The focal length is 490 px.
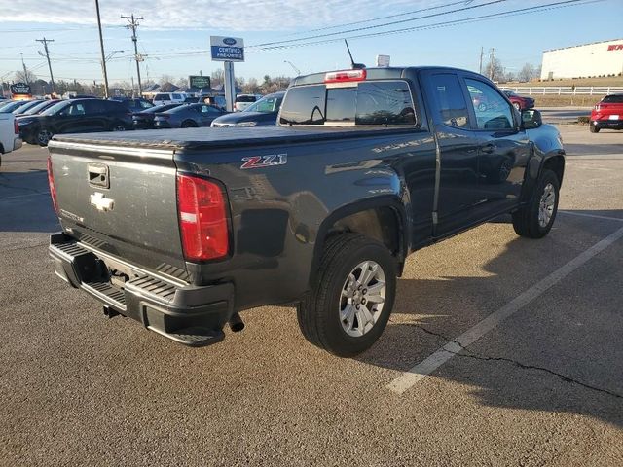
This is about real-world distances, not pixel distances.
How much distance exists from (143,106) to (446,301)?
25.8 m

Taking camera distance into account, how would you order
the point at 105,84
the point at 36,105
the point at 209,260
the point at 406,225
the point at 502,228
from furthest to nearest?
1. the point at 105,84
2. the point at 36,105
3. the point at 502,228
4. the point at 406,225
5. the point at 209,260

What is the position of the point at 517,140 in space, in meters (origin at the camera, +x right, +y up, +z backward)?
(2.14, 0.97, -5.12)

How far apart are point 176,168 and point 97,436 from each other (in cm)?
148

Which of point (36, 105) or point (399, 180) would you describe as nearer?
point (399, 180)

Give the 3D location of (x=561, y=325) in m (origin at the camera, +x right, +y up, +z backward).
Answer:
(1.91, -0.70, -3.77)

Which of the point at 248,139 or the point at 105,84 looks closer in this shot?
the point at 248,139

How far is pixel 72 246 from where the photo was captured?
338 centimetres

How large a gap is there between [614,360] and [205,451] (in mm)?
2669

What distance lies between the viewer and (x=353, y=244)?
3.13 metres

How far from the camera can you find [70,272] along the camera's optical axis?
3.21 m

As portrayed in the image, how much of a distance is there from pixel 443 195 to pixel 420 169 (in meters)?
0.46

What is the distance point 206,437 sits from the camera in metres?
2.60

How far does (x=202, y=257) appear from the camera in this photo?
245cm

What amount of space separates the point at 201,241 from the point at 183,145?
18.8 inches

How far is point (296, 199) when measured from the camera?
2.72m

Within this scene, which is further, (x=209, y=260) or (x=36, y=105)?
(x=36, y=105)

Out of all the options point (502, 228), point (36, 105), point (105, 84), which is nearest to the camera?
point (502, 228)

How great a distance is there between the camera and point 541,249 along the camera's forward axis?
5.66 meters

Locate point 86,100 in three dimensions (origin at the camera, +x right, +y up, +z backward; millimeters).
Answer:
(-8864, 5226, -19328)

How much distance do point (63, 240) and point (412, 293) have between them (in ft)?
9.44

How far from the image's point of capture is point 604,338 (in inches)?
140

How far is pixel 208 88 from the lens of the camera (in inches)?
2459
